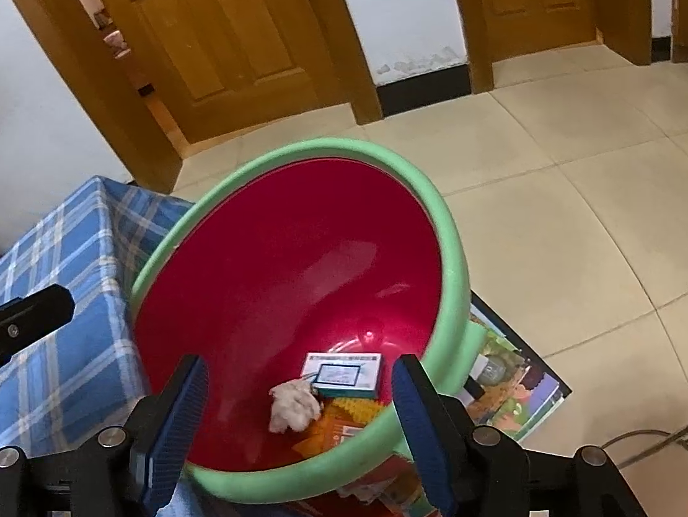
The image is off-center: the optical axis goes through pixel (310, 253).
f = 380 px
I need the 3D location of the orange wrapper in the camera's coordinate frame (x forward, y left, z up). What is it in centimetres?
(36.6, -4.1, -16.5)

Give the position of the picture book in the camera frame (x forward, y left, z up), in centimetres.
(35.6, -23.2, -13.2)

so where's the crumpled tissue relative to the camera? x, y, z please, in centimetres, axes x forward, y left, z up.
(38.2, 1.3, -14.9)

